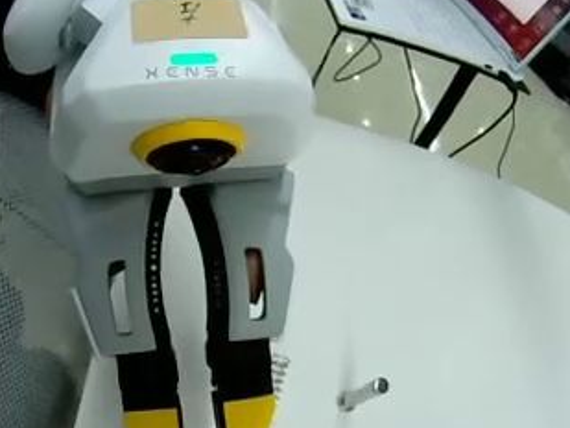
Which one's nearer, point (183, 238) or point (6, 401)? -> Point (6, 401)
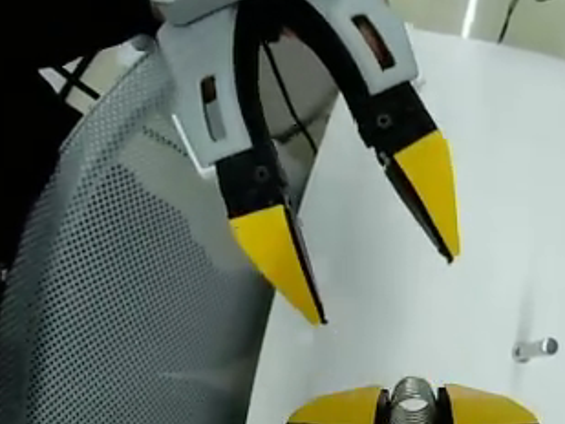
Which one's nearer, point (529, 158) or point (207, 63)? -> Point (207, 63)
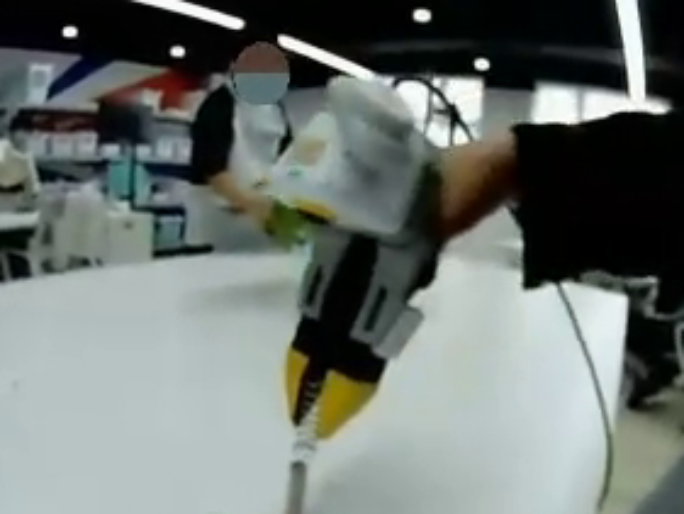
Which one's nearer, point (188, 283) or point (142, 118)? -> Point (188, 283)
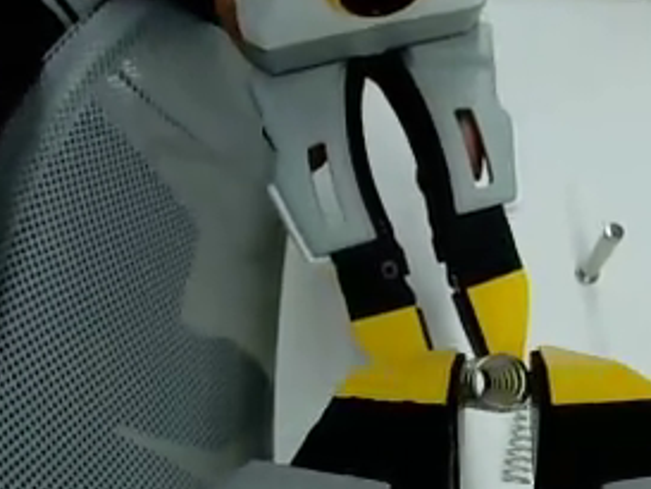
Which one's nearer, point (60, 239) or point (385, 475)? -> Point (385, 475)
